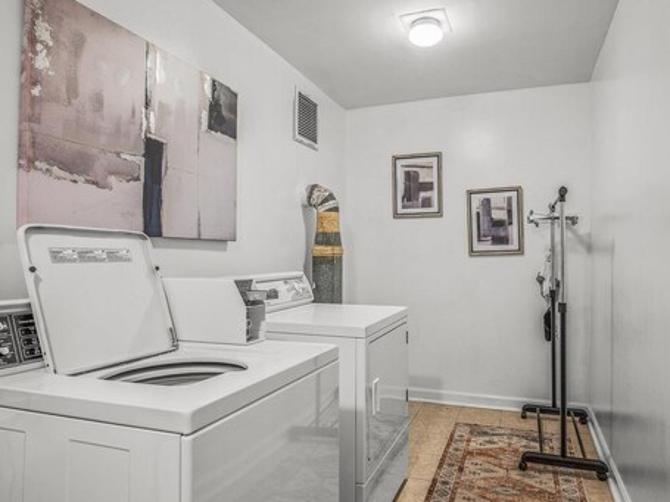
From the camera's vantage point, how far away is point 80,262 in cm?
150

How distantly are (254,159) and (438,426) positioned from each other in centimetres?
220

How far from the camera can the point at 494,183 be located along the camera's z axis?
3552mm

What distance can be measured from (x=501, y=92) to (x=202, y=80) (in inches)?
93.0

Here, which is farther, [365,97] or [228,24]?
[365,97]

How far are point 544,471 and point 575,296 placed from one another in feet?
4.53

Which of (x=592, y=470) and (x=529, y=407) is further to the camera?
(x=529, y=407)

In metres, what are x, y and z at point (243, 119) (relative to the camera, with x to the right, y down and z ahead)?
(-0.49, -0.72, 2.63)

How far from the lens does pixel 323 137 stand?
361cm

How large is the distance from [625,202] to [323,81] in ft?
7.36

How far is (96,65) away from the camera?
1.74 m

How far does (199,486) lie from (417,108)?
136 inches

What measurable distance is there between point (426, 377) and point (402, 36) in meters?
2.57

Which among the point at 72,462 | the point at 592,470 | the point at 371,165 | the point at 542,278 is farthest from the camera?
the point at 371,165

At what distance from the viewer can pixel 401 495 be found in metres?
2.29

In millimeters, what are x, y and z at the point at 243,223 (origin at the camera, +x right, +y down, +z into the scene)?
(-497, -153, 2622)

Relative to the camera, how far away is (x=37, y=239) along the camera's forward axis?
1.42 metres

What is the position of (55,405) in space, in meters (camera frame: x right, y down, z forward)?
(-0.61, 0.34, 1.06)

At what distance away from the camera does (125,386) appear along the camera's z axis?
1120mm

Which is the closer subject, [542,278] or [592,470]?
[592,470]

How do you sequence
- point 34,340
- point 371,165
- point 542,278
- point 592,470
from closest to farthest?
1. point 34,340
2. point 592,470
3. point 542,278
4. point 371,165

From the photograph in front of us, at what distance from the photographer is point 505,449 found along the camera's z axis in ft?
9.05

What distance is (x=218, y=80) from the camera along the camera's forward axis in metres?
2.43
